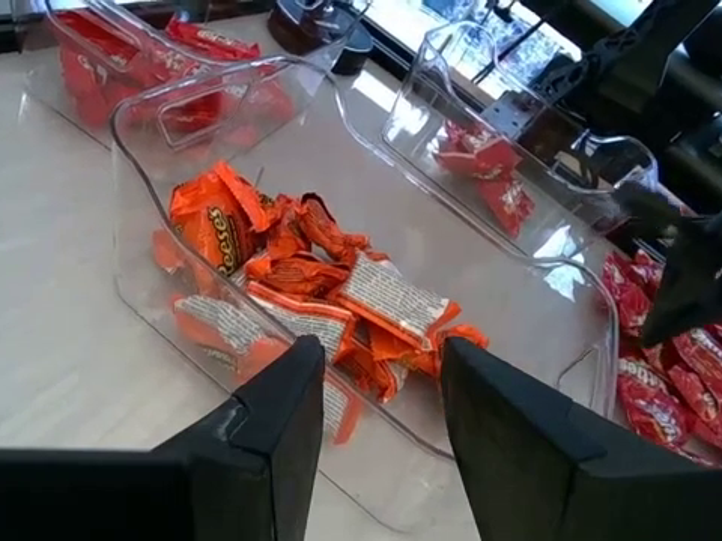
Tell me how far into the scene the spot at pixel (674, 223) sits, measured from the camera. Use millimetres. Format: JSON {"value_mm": 350}
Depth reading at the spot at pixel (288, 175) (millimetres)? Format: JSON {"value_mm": 406}
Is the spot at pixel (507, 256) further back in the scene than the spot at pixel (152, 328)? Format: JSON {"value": true}
